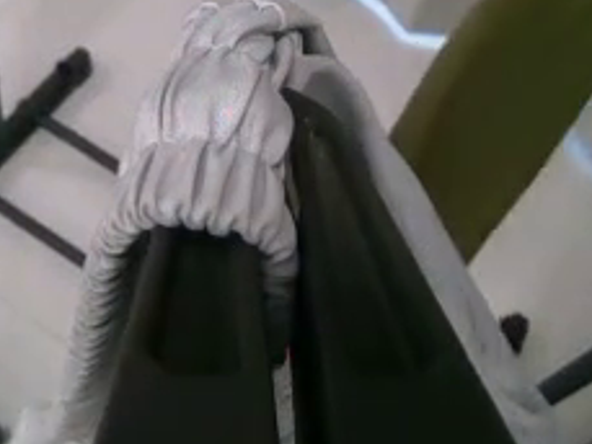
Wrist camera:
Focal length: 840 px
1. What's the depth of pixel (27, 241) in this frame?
About 107.0 cm.
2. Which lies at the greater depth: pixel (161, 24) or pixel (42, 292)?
Pixel (161, 24).
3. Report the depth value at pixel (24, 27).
About 122.8 cm.
